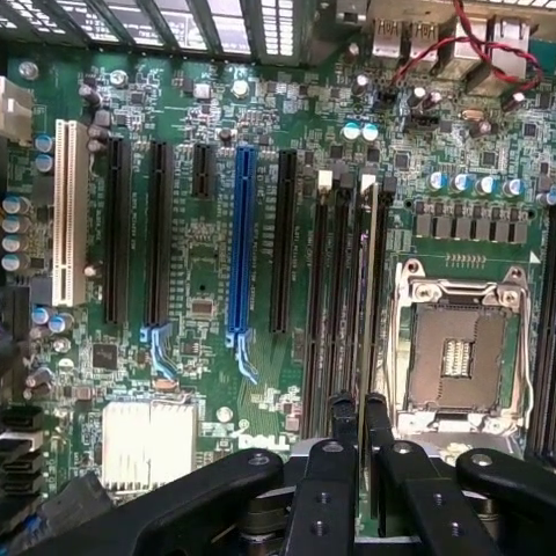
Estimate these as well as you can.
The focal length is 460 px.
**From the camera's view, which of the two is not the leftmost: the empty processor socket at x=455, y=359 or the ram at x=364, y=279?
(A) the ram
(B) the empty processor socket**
(B) the empty processor socket

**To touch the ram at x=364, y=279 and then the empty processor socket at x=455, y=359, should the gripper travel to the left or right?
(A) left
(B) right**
(B) right

